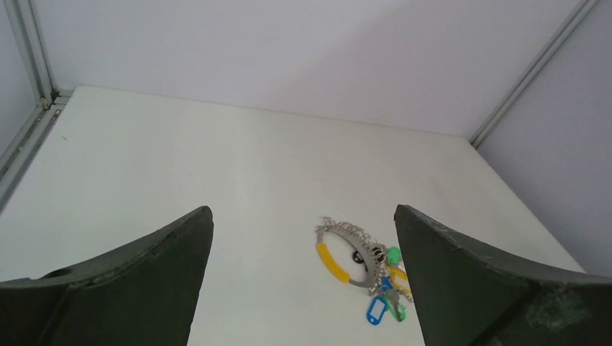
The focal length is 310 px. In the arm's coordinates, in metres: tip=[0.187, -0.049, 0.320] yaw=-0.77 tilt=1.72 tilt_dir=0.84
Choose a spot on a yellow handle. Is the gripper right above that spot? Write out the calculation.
Yellow handle: at (338, 273)
Spot straight below the gripper: below the picture
Gap right in the picture ≈ 0.147 m
Gap up in the picture ≈ 0.169 m
Picture right, in the arm's axes = (cos(yaw), sin(yaw)) = (cos(-0.77), sin(-0.77)) = (0.718, -0.696)
Picture up, in the arm's axes = (-sin(yaw), cos(yaw)) = (0.696, 0.718)
Move = gap right × picture right + gap up × picture up = 0.147 × (0.718, -0.696) + 0.169 × (0.696, 0.718) = (0.223, 0.019) m
Target = tip + move = (0.187, -0.049) + (0.223, 0.019) = (0.410, -0.030) m
Distance to move = √(0.223² + 0.019²) = 0.224 m
Lined up (within 0.02 m)? 0.224 ≥ 0.02, so no
